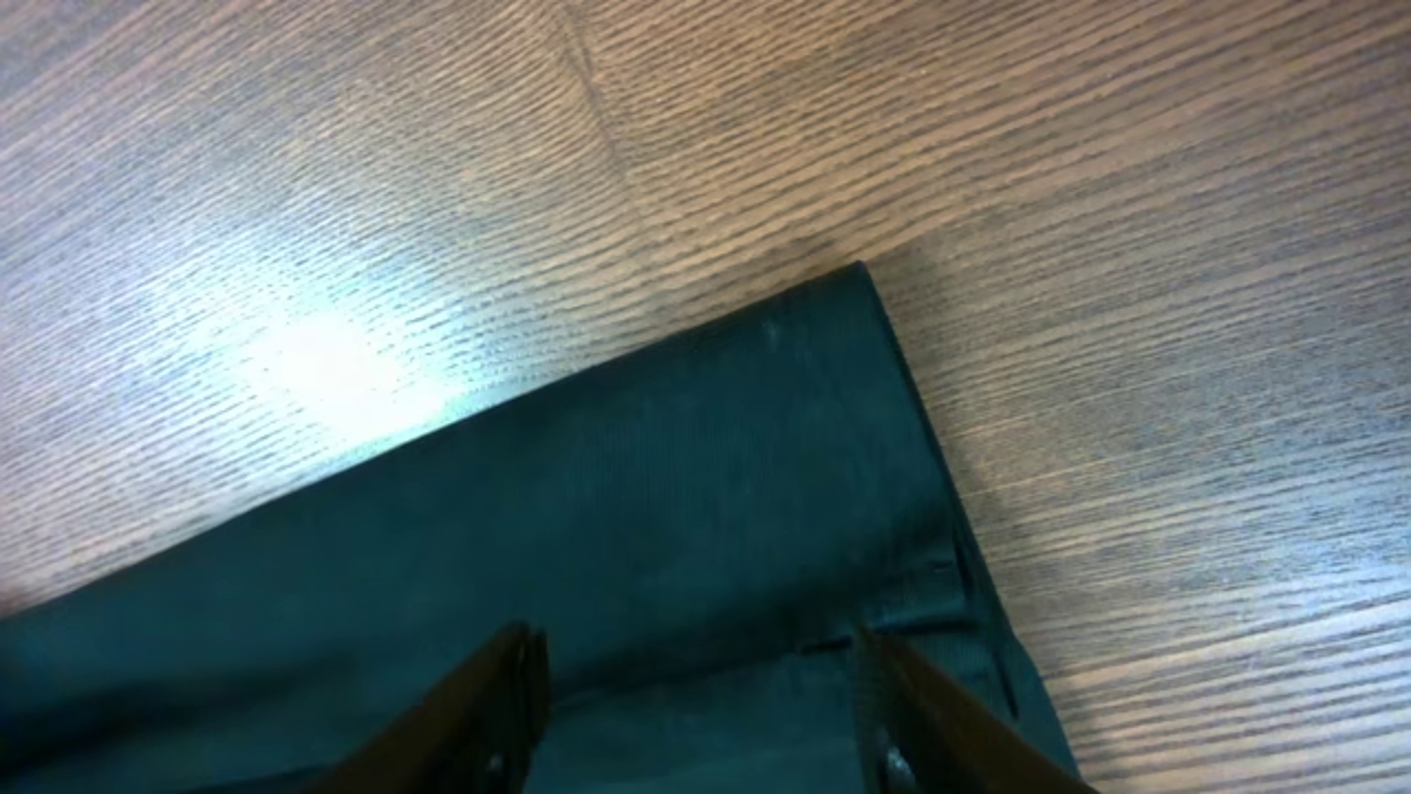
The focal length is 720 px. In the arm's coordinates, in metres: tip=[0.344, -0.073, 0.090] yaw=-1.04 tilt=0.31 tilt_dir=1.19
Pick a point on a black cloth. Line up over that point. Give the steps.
Black cloth: at (688, 508)
Where the gripper would land: (769, 461)
Error right in the picture: about -0.022 m
Error up in the picture: about -0.015 m
Picture right, in the arm's axes = (cos(yaw), sin(yaw)) = (cos(-1.04), sin(-1.04)) = (0.506, -0.862)
Picture up, in the arm's axes = (-sin(yaw), cos(yaw)) = (0.862, 0.506)
Move = error right * picture right + error up * picture up = -0.022 * (0.506, -0.862) + (-0.015) * (0.862, 0.506) = (-0.024, 0.011) m
New position = tip + move = (0.344, -0.073) + (-0.024, 0.011) = (0.320, -0.062) m
Distance to move = sqrt((-0.024)^2 + 0.011^2) = 0.026 m
Lined up already (within 0.02 m)? 0.026 >= 0.02, so no
